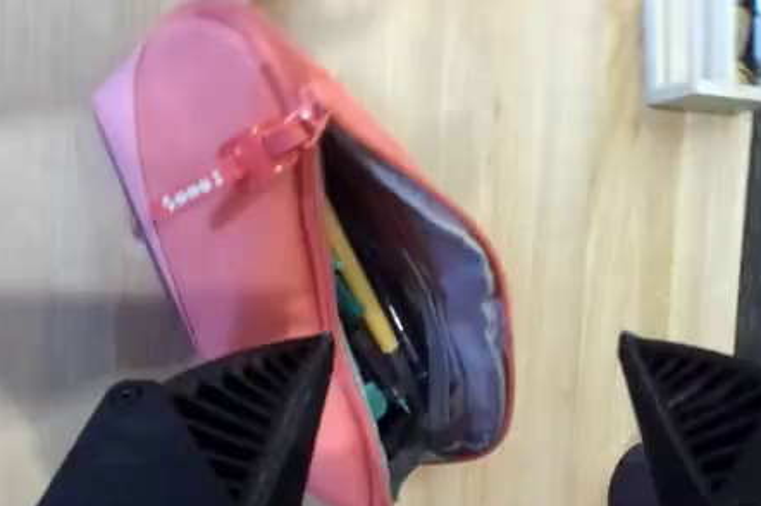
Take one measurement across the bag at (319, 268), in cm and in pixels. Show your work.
Real size ≈ 22.1 cm
Endpoints: (139, 50), (475, 456)
Apparent size = √((475 − 139)² + (456 − 50)²) = 527 px
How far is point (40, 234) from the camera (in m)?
0.252
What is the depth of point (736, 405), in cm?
14.8
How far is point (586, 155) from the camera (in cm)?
41.8
